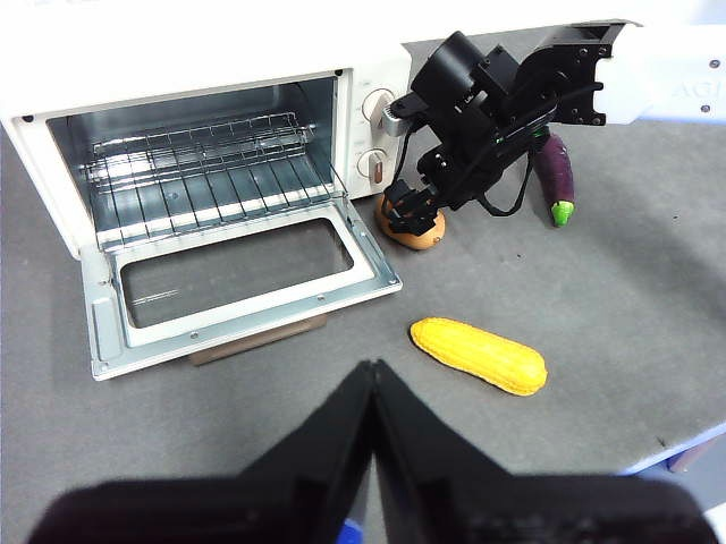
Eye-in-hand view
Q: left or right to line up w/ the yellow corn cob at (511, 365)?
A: Hmm, right.
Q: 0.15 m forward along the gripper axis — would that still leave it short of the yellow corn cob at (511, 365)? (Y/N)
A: Y
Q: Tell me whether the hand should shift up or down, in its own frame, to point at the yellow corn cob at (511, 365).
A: Move the gripper down.
